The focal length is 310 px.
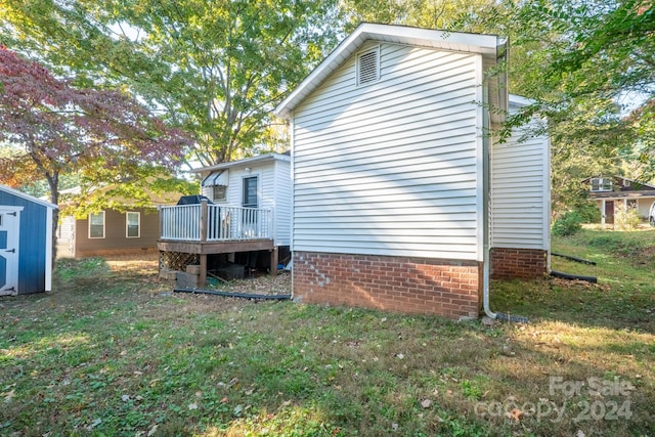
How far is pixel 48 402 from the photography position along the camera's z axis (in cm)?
294

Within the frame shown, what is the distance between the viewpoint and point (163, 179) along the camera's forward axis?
12.1m

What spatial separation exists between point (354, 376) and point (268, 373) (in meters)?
0.93

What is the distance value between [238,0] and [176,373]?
46.8ft

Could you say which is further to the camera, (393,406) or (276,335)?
(276,335)

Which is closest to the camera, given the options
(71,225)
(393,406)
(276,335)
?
(393,406)

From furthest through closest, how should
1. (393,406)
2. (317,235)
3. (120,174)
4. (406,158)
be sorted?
(120,174), (317,235), (406,158), (393,406)

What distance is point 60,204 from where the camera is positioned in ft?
40.8

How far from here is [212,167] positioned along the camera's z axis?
1225cm

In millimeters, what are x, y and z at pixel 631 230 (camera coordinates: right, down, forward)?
(16236, 655, 16609)

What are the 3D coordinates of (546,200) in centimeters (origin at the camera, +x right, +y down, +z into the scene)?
(535, -45, 763)

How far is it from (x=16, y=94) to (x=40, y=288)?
184 inches

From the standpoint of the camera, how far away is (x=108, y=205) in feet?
41.8

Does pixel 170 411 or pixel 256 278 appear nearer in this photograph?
pixel 170 411

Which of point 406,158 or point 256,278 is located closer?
point 406,158

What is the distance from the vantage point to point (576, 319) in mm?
4852

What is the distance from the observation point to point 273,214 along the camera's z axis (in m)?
10.7

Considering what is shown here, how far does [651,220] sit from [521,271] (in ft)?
64.0

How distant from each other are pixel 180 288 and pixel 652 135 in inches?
397

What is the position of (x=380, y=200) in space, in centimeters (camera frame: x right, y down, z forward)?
(98, -34, 579)

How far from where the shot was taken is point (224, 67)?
47.5ft

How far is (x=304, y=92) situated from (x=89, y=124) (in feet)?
19.4

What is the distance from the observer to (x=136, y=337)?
470 centimetres
